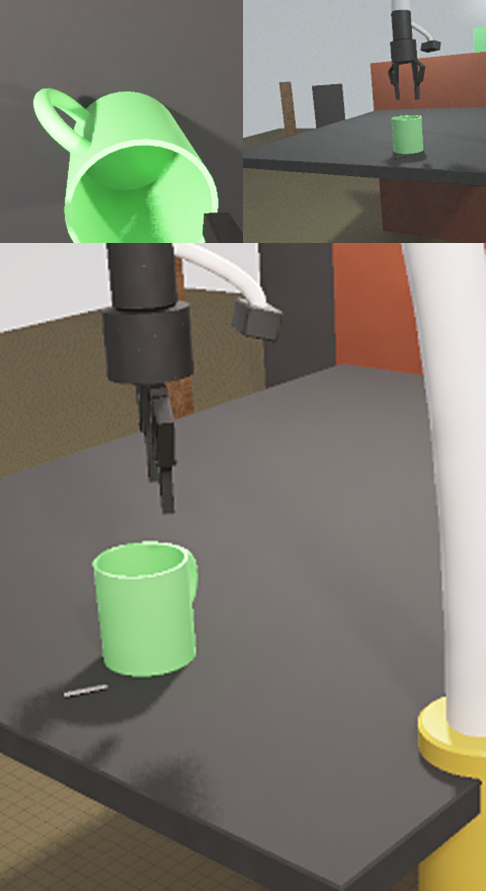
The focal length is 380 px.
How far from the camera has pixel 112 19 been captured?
0.809 feet

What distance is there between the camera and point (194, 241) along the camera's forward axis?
20.8cm

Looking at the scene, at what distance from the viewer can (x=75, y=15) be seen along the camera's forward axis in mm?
244

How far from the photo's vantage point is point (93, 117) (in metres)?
0.235

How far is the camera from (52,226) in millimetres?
296

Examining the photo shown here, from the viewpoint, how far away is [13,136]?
269 millimetres

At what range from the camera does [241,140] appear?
0.933ft
